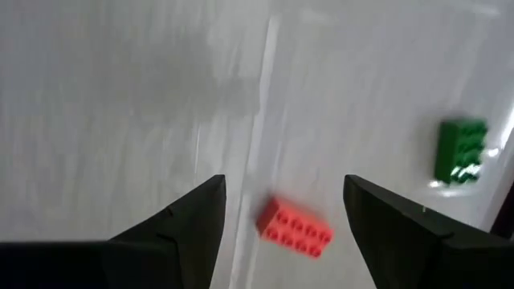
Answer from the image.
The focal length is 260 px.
Measure longest side of the red block at pixel (295,227). Roughly is fine. Spell it out.
Seven centimetres.

I'm wondering whether the red block at pixel (295,227) is less wide than 2 centimetres. Return a boolean.
False

Find the depth of the green block at pixel (460,150). Roughly is fine. Spell it out.
Twenty-four centimetres.

